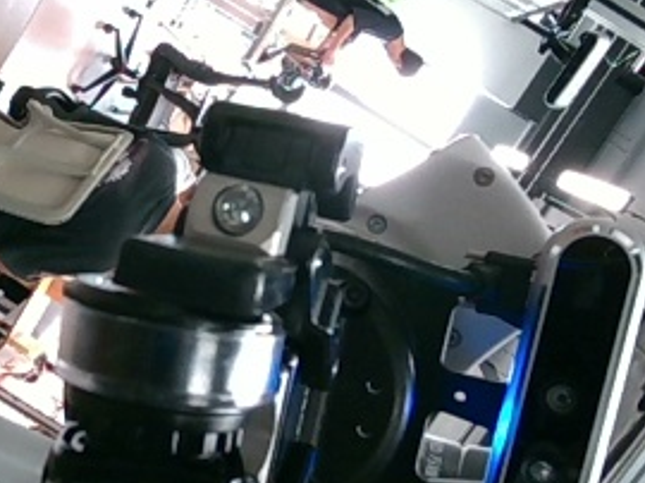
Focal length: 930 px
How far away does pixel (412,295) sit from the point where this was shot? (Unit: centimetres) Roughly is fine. 25 cm
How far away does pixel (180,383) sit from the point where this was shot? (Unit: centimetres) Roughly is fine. 13 cm
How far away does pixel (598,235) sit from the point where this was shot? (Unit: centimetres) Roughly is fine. 23 cm
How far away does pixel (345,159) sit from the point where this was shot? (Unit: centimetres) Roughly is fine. 20 cm
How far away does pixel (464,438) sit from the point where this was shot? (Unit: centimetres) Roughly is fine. 26 cm
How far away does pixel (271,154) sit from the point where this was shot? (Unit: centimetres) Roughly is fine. 19 cm
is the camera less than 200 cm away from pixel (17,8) yep
